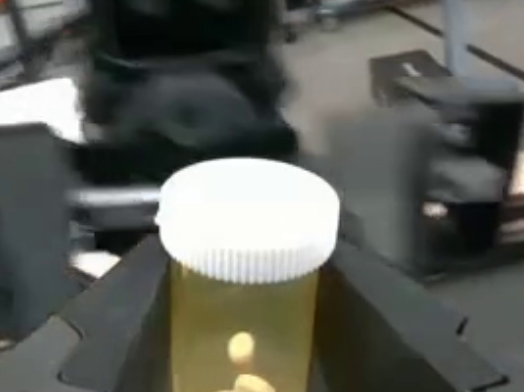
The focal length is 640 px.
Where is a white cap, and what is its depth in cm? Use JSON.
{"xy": [248, 208], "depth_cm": 9.3}
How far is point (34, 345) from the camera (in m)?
0.066
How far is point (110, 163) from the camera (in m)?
0.177
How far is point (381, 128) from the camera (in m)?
0.160
